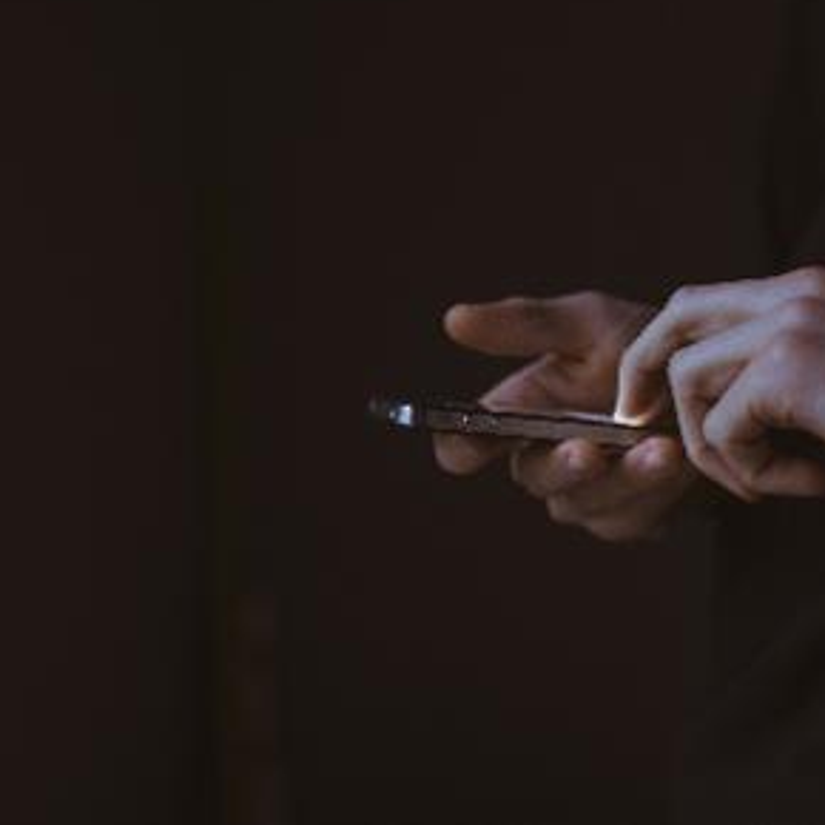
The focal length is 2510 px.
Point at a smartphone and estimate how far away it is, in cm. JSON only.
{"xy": [507, 422], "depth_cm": 114.9}
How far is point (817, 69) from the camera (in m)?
1.19
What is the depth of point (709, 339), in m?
1.04
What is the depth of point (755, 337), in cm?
101.9
